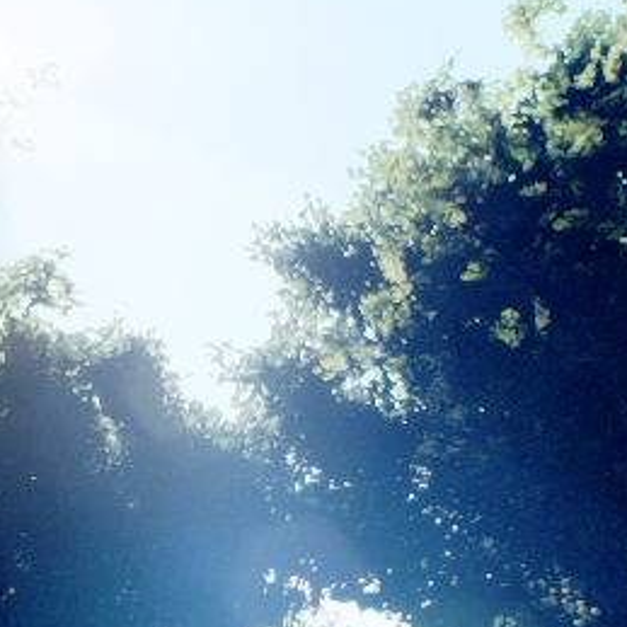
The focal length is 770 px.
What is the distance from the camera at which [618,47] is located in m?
20.6

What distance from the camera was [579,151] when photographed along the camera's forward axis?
77.6 feet

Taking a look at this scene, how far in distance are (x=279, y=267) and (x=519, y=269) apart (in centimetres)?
1456

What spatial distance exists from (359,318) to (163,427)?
37.6 ft

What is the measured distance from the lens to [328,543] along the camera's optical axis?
90.8 ft

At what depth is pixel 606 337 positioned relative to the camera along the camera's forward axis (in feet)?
87.4

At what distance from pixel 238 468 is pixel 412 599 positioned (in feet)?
40.9

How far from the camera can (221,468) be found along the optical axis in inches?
1403

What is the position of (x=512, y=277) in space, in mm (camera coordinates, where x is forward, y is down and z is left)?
(26575, -818, -6215)

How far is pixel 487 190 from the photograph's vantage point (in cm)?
2775

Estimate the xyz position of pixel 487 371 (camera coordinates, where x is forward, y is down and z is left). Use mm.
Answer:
(29251, 2431, -6194)

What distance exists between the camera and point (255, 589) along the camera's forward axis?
109 feet

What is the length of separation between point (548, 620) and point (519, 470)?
45.1ft

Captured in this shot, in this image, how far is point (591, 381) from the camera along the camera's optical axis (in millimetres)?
24455

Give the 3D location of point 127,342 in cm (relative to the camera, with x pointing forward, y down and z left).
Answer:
(3795, 168, 933)

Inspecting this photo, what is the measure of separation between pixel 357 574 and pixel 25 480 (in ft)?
55.9

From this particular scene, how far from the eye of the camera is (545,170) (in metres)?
27.4
